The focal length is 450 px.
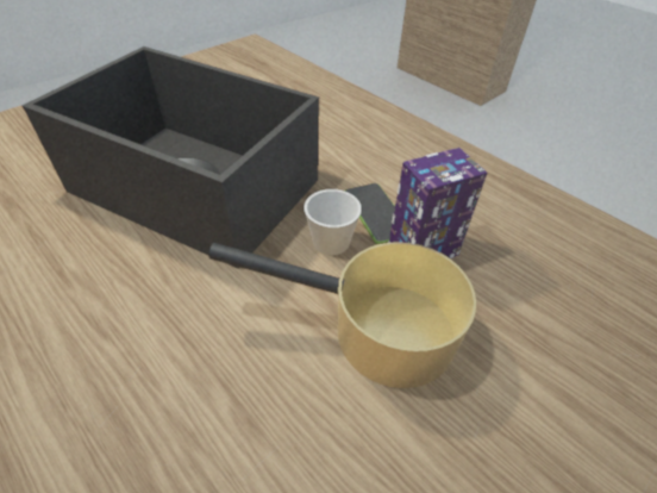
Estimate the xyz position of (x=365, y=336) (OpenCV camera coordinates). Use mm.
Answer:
(43, 103, 510)

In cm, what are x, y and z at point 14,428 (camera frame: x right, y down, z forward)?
(-36.5, 21.2, 51.9)

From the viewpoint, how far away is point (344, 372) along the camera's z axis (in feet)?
1.90

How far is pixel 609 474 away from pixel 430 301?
0.29 m

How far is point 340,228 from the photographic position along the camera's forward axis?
665mm

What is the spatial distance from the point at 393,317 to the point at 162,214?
38.9 centimetres

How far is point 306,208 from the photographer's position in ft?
2.25

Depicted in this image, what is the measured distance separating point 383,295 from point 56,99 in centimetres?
61.1

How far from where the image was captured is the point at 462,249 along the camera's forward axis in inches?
29.11

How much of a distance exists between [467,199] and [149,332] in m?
0.48

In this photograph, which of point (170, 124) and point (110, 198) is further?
point (170, 124)

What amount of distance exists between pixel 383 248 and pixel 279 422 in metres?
0.26

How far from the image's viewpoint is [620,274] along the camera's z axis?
710mm

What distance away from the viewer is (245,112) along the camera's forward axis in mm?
823

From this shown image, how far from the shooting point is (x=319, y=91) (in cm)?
110.4

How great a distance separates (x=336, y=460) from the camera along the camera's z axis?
1.649 feet

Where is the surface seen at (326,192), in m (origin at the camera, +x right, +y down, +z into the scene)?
(-0.002, -0.087, 0.718)

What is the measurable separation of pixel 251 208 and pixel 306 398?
0.28 meters

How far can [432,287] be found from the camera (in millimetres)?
642

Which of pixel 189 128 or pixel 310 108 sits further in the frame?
pixel 189 128
